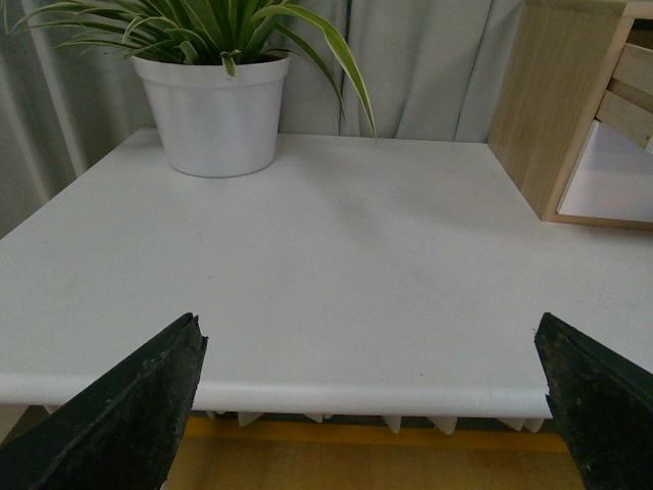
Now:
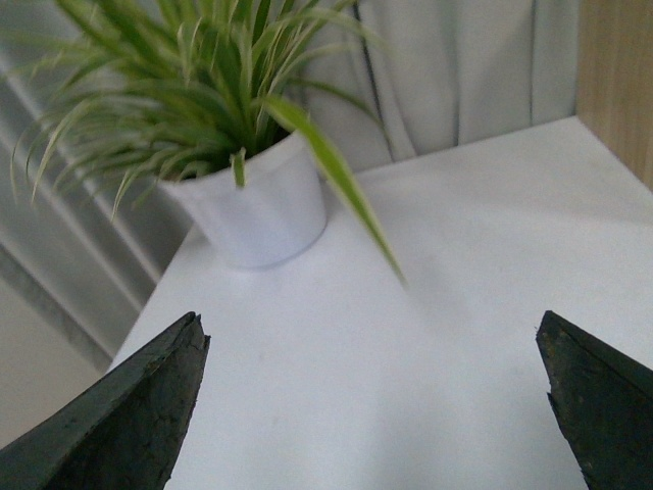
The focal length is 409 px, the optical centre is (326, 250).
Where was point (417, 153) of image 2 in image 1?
[361, 134]
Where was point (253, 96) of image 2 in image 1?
[256, 10]
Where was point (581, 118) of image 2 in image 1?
[489, 146]
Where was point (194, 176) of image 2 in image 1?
[178, 61]
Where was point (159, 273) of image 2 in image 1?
[86, 166]
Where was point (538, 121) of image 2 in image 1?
[459, 139]
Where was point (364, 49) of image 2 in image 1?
[347, 23]
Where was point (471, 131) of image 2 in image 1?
[408, 129]
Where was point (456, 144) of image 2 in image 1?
[394, 136]
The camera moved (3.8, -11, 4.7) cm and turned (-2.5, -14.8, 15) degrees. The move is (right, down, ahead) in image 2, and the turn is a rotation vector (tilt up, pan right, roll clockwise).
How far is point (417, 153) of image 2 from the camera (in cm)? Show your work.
Same point in image 1: (361, 134)
Lens distortion: small
With the camera's turn undone = (361, 134) rotated by (2.5, 14.8, -15) degrees = (436, 89)
Parallax in y = 89 - 153 = -64 px
Pixels from centre = 89 - 250 = -161 px
Depth = (focal length × move down - pixels from centre × move ahead) / parallax = (409 × (-11) - (-161) × 4.7) / (-64) = (-4499 - (-756.7)) / (-64) = -3742.3 / (-64) = 58.5 cm
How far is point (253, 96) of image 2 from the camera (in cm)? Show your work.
Same point in image 1: (256, 10)
Lens distortion: small
With the camera's turn undone = (256, 10) rotated by (2.5, 14.8, -15) degrees = (299, 6)
Parallax in y = 6 - 96 = -90 px
Pixels from centre = 6 - 250 = -244 px
Depth = (focal length × move down - pixels from centre × move ahead) / parallax = (409 × (-11) - (-244) × 4.7) / (-90) = (-4499 - (-1146.8)) / (-90) = -3352.2 / (-90) = 37.2 cm
